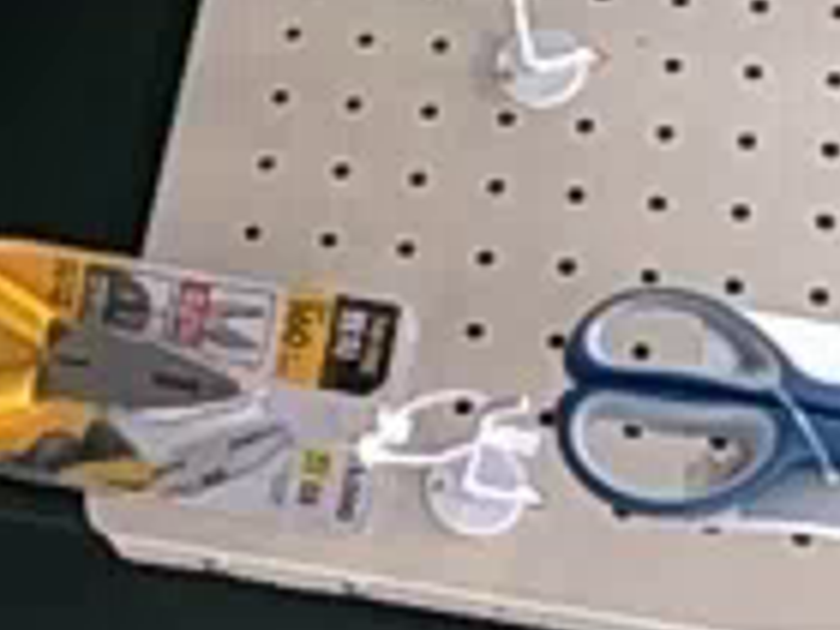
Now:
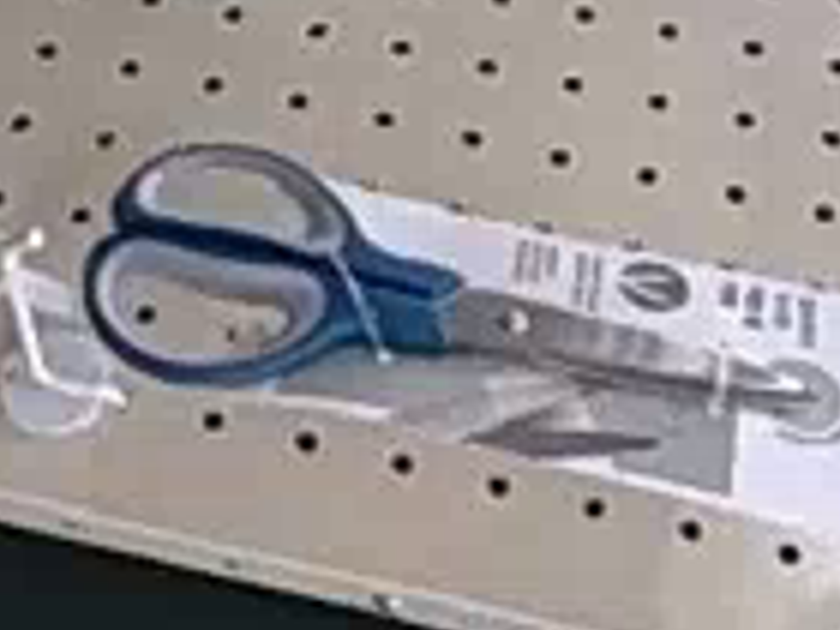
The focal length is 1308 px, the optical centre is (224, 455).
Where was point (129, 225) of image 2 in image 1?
[586, 378]
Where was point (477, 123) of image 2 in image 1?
[829, 207]
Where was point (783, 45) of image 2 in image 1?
out of view
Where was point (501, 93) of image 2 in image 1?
out of view
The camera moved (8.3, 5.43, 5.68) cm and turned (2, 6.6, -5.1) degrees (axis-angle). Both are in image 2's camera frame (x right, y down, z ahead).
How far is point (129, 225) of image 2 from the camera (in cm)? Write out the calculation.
Match in image 1: (586, 378)
Lens distortion: small
Corrected for the turn = (586, 378) rotated by (-2, -6.6, 5.1) degrees = (431, 450)
Shift in x = 431 - 129 = 302 px
Pixels from centre = 431 - 224 = 207 px
Depth = (focal length · move right - pixels from centre · move ahead) / shift = (1308 · 8.3 - 207 · 5.68) / 302 = (10856.4 - 1175.76) / 302 = 9680.64 / 302 = 32.1 cm
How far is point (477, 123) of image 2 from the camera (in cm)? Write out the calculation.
Match in image 1: (829, 207)
Lens distortion: small
Corrected for the turn = (829, 207) rotated by (-2, -6.6, 5.1) degrees = (669, 309)
Shift in x = 669 - 477 = 192 px
Pixels from centre = 669 - 224 = 445 px
Depth = (focal length · move right - pixels from centre · move ahead) / shift = (1308 · 8.3 - 445 · 5.68) / 192 = (10856.4 - 2527.6) / 192 = 8328.8 / 192 = 43.4 cm
